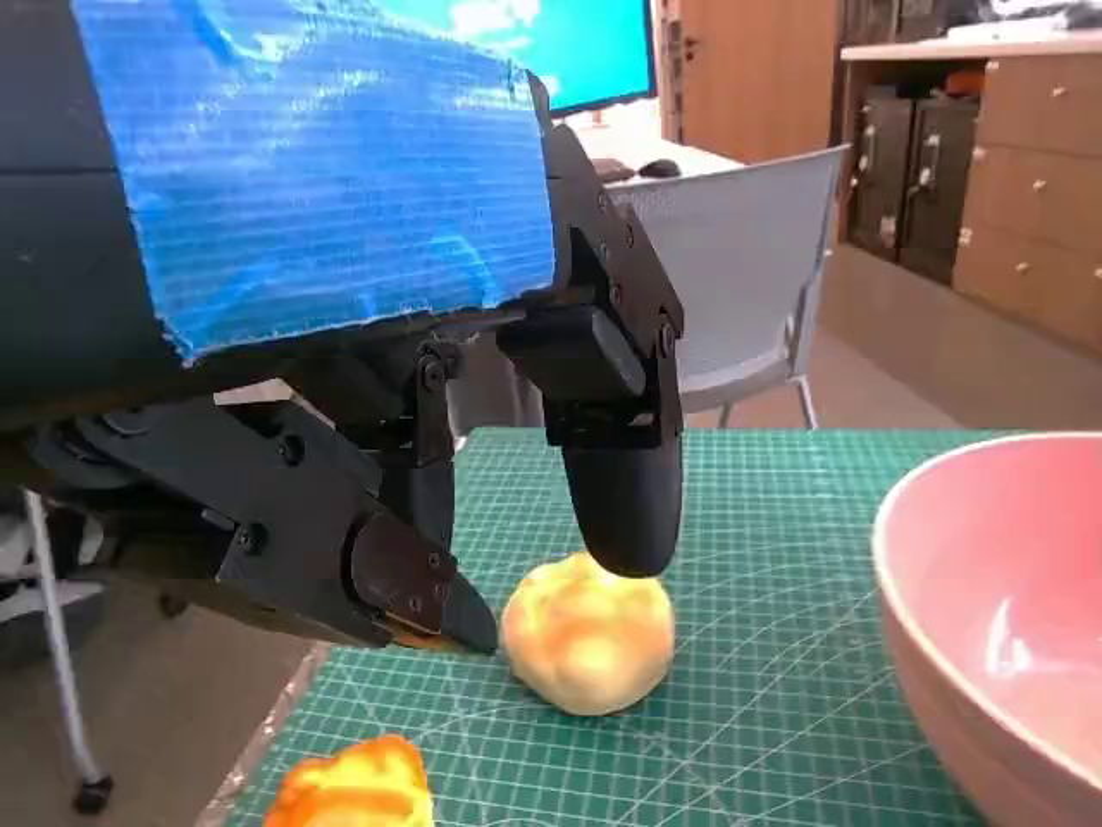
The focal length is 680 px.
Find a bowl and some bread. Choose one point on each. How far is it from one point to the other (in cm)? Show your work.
Bowl: at (989, 533), depth ≈ 29.0 cm
Bread: at (588, 633), depth ≈ 28.5 cm
Gap in the image plane ≈ 17.9 cm
Depth gap = 29.0 − 28.5 = 0.5 cm
Total distance = √(gap in the image plane² + depth gap²) = √(17.9² + 0.5²) = 17.9 cm
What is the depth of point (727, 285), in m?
1.031
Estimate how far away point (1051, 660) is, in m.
0.283
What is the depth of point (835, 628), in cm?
32.3
